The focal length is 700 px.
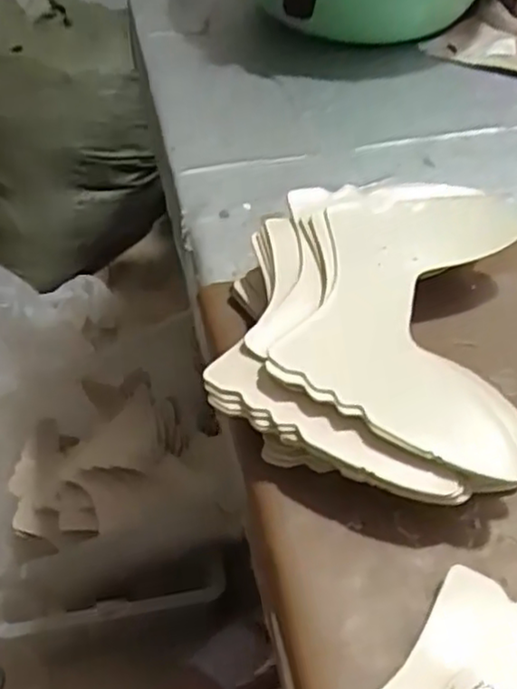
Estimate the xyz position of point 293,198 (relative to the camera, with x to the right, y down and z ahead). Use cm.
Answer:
(2.3, -9.5, 46.4)

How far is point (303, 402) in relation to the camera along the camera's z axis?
374mm

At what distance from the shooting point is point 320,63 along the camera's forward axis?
2.316ft

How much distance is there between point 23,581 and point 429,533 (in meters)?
0.615

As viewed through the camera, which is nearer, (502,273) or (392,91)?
(502,273)

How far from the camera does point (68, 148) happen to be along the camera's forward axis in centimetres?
131.2

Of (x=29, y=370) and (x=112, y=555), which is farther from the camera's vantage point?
(x=29, y=370)

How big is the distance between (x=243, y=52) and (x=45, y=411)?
0.565 meters

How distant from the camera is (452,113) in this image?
2.075 feet

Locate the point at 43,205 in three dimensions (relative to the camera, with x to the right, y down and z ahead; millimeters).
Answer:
(-417, -266, 1383)

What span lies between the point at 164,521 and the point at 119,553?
0.070 meters

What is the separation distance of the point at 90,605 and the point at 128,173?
0.843 meters

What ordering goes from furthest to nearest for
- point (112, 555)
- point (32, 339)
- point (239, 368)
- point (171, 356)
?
1. point (32, 339)
2. point (171, 356)
3. point (112, 555)
4. point (239, 368)

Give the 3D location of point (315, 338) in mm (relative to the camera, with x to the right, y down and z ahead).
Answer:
(32, -3, 391)

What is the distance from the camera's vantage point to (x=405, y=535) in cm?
36.4

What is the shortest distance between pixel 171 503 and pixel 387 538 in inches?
20.39

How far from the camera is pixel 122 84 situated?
1.286 m

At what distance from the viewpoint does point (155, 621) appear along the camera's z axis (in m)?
0.884

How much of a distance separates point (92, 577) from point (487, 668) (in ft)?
2.120

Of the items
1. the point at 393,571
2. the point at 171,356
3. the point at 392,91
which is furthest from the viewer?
the point at 171,356

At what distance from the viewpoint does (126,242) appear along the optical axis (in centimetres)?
156.4

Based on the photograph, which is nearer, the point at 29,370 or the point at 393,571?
the point at 393,571

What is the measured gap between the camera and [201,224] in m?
0.539
